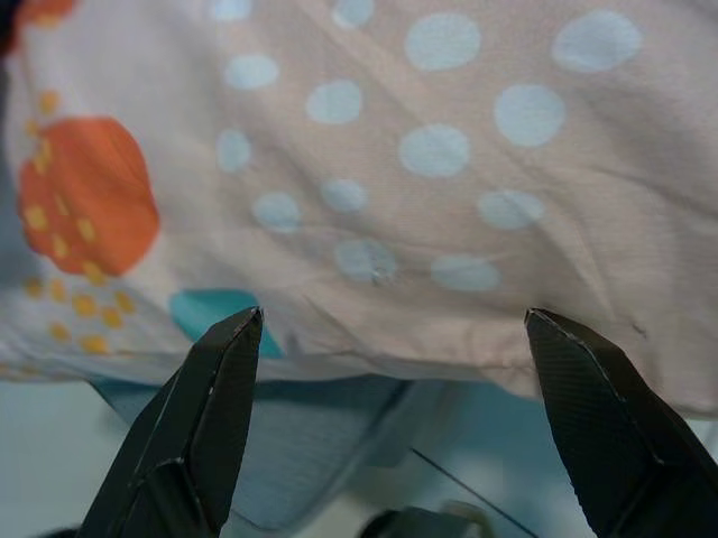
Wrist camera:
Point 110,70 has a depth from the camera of 16.0 centimetres.
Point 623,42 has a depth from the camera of 9.2 centimetres.
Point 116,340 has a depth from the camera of 19.6 centimetres.
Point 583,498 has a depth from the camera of 8.5 centimetres.
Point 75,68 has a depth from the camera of 16.8 centimetres.
